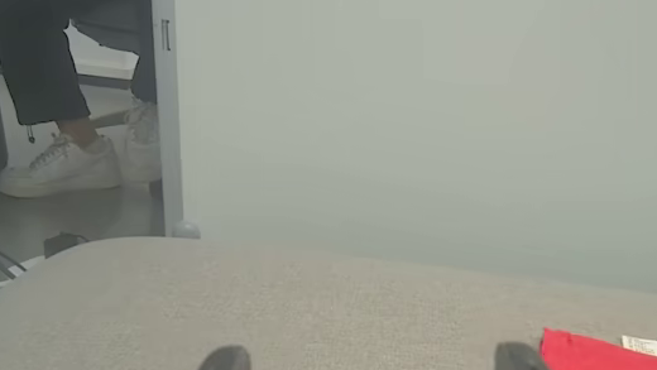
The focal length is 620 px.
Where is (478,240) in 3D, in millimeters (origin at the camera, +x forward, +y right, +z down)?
(853, 206, 75)

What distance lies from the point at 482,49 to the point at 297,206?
0.315 m

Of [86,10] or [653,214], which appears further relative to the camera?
[86,10]

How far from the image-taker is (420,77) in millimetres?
807

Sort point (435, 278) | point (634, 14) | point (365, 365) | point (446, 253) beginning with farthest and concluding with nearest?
point (446, 253) → point (634, 14) → point (435, 278) → point (365, 365)

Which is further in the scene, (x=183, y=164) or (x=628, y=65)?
(x=183, y=164)

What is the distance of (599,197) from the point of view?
2.636 ft

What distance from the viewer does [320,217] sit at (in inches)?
35.02

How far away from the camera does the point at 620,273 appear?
0.824 m

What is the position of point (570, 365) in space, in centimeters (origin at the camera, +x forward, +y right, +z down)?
(36.9, 15.2, 11.1)

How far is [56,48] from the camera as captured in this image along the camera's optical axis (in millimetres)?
1635

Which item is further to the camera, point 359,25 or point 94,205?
point 94,205

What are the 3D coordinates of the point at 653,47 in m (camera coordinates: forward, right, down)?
(0.742, 0.379, -0.161)

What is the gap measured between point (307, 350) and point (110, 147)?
1.613 metres

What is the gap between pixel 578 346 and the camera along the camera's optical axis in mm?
386

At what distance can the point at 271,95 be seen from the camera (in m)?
0.851

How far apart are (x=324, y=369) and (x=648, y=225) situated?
24.19 inches

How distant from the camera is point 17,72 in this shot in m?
1.603

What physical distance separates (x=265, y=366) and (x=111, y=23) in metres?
1.471

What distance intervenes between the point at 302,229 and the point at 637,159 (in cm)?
45.3

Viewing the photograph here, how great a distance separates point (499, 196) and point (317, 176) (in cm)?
24.6

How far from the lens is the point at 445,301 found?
1.510ft

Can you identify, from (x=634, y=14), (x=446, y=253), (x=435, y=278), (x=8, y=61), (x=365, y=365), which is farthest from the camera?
(x=8, y=61)
